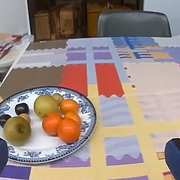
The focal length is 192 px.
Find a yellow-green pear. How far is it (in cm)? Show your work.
Location: (45, 106)
Endpoints: (33, 110), (55, 99)
Span in the image = √((55 - 33)² + (110 - 99)²) = 25 px
Actual span ≈ 4.6 cm
Depth = focal length · actual span / span in the image = 192 · 4.6 / 25 = 35.3 cm
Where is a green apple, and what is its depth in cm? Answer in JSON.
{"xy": [17, 129], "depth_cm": 29.1}
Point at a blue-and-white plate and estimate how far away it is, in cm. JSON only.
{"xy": [85, 132], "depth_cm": 32.3}
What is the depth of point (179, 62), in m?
0.581
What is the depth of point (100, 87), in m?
0.466
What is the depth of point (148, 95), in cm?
42.8
